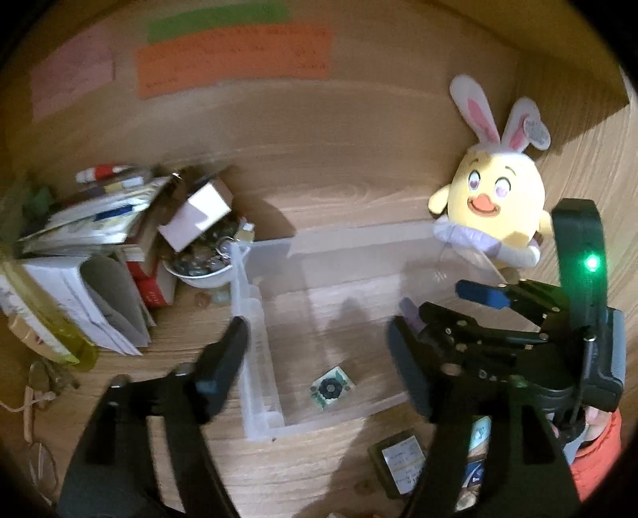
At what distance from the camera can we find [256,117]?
0.746 feet

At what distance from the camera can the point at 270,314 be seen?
0.825ft

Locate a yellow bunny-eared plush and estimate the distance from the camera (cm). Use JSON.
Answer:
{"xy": [495, 207], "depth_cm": 24.5}

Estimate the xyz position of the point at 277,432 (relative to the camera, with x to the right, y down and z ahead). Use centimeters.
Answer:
(-2.2, 9.6, 10.8)

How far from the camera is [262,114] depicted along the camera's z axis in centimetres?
22.7

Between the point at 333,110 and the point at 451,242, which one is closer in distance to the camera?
the point at 333,110

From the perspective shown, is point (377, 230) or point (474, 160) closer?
point (377, 230)

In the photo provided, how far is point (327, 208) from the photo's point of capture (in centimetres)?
33.5

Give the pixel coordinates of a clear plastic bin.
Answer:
[255,330]

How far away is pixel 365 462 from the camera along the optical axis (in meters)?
0.147

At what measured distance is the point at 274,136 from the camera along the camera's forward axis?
0.248m

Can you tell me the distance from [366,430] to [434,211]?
32.7 centimetres

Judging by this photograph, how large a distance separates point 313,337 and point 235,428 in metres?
0.119

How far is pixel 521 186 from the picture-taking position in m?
0.219

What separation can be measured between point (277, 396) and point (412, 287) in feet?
0.664

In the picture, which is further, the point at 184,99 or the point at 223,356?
the point at 184,99

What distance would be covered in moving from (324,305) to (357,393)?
103mm

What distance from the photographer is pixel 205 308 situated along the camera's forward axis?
250 mm

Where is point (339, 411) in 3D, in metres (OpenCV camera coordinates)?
(0.018, 0.133, 0.181)
